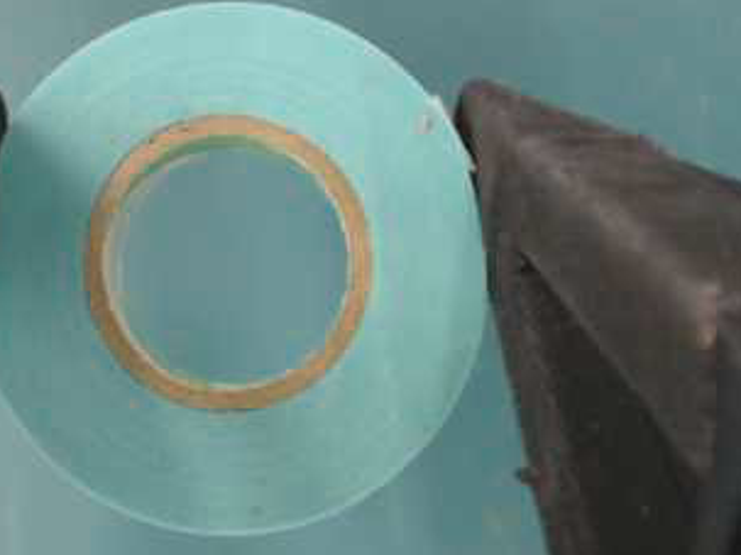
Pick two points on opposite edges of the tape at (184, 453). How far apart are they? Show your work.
Real size: about 5.2 cm
Edge pixels: (198, 532), (274, 9)
Size in pixels = sqrt((274 - 198)^2 + (532 - 9)^2) = 528 px
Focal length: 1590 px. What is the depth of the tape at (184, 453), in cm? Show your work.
Distance = focal length * real size / size in pixels = 1590 * 5.2 / 528 = 15.7 cm
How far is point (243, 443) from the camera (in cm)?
15.5
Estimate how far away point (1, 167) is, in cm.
15.2
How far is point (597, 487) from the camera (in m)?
0.12
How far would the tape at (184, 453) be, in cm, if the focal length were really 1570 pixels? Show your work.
Distance = focal length * real size / size in pixels = 1570 * 5.2 / 528 = 15.5 cm
